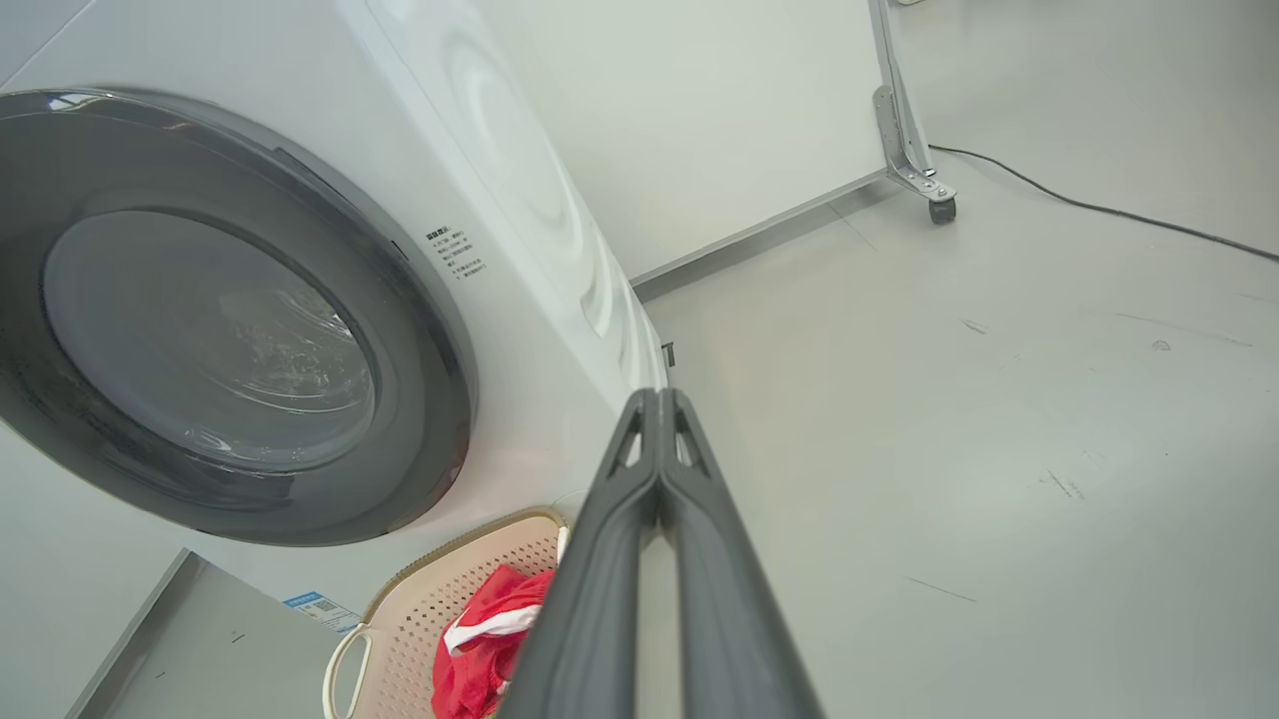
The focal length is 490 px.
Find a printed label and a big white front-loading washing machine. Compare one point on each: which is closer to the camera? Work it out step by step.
Printed label: at (451, 243), depth ~ 38.5 cm
Big white front-loading washing machine: at (331, 341), depth ~ 43.8 cm
Comparison: 38.5 < 43.8
Answer: printed label
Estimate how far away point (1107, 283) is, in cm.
60.5
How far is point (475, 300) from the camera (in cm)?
41.3
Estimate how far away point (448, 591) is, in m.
0.605
